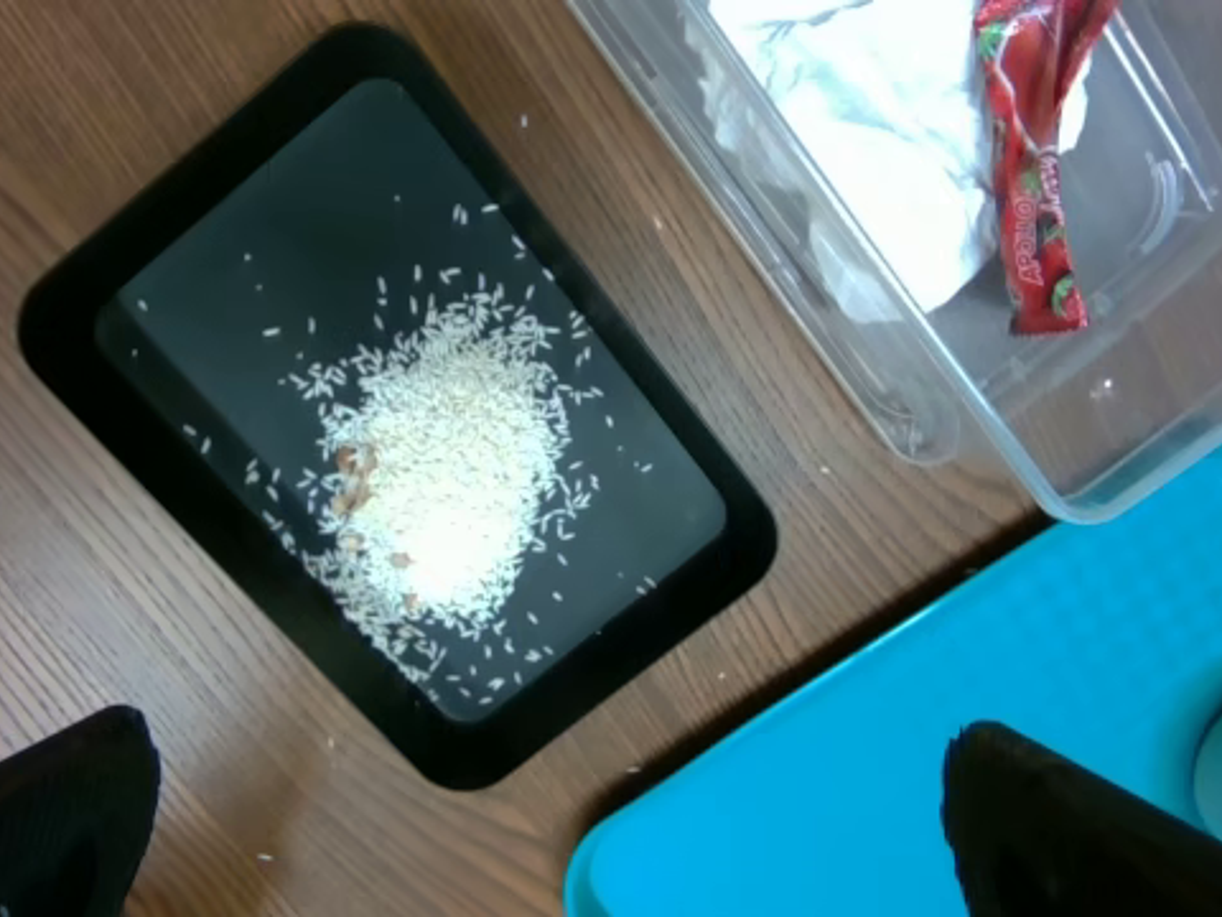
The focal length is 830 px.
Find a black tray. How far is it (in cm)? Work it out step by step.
Pixel: (250, 263)
Edges: (184, 160), (620, 685)
Size in the image = sqrt((620 - 184)^2 + (685 - 160)^2) = 682 px
Actual size ≈ 29.5 cm
Distance = focal length * actual size / size in the image = 830 * 29.5 / 682 = 35.9 cm
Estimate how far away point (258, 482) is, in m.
0.36
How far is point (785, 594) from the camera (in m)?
0.40
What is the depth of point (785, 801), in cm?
41.7
